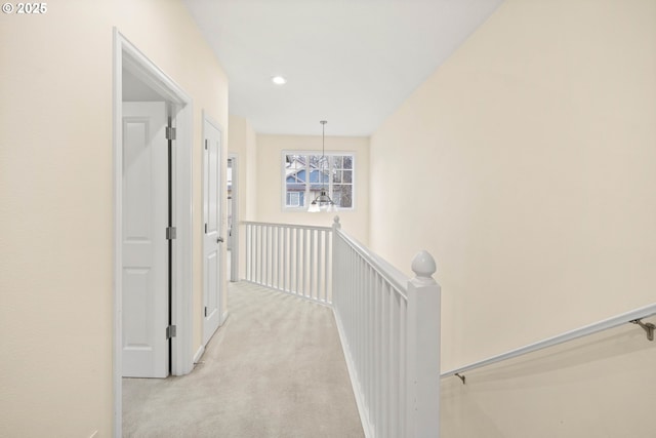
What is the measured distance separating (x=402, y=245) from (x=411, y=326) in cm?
368

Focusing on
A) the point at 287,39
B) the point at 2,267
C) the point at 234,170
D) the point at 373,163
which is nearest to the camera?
the point at 2,267

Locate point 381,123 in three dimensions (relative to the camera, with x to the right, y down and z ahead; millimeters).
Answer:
(900, -1595, 5730)

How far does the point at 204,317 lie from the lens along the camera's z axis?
284 cm

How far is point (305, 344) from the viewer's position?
10.0 feet

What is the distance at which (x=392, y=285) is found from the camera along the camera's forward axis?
1334mm

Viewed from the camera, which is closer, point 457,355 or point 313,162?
point 457,355

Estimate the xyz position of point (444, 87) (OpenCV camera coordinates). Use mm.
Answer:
(1148, -1294, 3379)

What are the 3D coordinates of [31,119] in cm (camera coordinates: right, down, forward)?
(-91, -31, 106)

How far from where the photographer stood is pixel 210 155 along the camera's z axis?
296 cm

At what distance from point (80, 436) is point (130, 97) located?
2083 millimetres

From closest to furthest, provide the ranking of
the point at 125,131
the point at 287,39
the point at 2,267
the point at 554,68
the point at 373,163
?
the point at 2,267, the point at 554,68, the point at 125,131, the point at 287,39, the point at 373,163

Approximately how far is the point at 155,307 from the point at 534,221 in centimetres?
255

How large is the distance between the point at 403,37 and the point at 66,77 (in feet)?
8.09

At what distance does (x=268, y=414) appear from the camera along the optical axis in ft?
6.63

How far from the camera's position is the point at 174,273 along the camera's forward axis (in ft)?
7.85

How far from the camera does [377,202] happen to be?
20.2ft

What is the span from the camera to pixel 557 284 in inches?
74.7

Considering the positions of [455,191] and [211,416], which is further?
[455,191]

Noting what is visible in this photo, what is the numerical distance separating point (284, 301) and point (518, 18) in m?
3.69

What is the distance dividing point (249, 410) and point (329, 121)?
14.8ft

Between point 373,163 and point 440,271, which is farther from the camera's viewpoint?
point 373,163

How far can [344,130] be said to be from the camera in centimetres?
631
